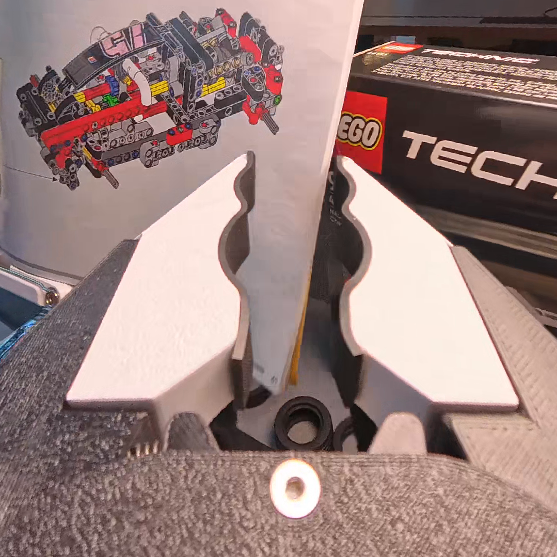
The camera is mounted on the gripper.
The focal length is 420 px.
distance from camera to the black set box @ (553, 147) = 0.140 m
nearer to lens (point (531, 484) / point (409, 25)) = Point (531, 484)
sensor-to-point (121, 386) distance = 0.070 m
point (485, 158) z distance from camera = 0.160 m
camera range to point (104, 290) = 0.085 m
